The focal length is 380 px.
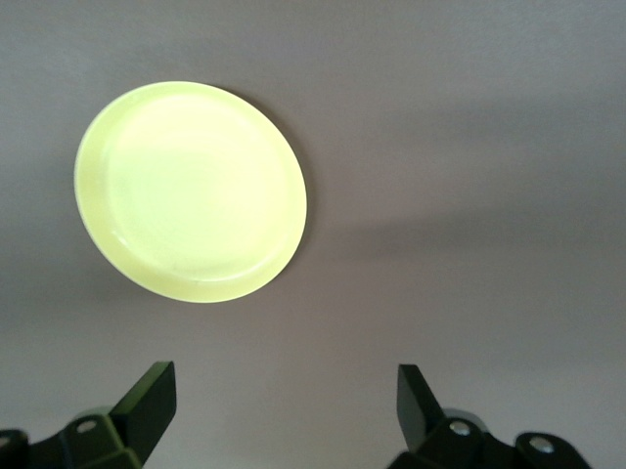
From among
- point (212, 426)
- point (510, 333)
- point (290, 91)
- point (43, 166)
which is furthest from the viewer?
point (212, 426)

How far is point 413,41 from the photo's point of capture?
278mm

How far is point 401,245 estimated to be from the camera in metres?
0.337

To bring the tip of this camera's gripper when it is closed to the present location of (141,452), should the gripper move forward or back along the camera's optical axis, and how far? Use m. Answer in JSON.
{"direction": "back", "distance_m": 0.044}

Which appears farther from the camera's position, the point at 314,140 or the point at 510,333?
the point at 510,333

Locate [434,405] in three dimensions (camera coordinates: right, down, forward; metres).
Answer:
(0.037, 0.053, 0.117)

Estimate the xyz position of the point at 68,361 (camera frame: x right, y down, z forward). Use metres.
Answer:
(-0.253, 0.128, 0.385)

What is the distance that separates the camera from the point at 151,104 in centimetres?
28.7

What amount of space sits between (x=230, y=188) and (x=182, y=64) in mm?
99

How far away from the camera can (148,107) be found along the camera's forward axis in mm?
289

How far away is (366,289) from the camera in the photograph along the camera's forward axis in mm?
354

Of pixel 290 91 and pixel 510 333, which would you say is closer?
pixel 290 91

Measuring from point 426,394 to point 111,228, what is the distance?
0.296 m

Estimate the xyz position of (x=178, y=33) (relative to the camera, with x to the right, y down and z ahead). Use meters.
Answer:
(-0.101, -0.149, 0.276)

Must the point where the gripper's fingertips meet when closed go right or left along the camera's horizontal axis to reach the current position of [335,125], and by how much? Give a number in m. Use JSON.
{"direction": "right", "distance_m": 0.027}

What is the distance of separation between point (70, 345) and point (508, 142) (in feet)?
1.473

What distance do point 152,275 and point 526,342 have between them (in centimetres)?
36.7

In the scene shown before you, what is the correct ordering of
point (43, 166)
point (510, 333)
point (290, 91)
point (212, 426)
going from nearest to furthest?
point (290, 91) → point (43, 166) → point (510, 333) → point (212, 426)

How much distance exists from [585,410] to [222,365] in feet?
1.292

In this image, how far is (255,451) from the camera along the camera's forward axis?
16.98 inches

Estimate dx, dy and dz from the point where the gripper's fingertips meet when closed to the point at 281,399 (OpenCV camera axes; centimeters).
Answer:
(-2.6, 11.5, 23.9)

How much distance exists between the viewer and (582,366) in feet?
1.269

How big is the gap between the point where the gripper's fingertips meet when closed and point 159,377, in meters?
0.054

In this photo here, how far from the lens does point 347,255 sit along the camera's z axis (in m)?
0.341

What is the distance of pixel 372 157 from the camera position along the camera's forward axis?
30.9 centimetres

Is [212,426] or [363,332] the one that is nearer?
[363,332]
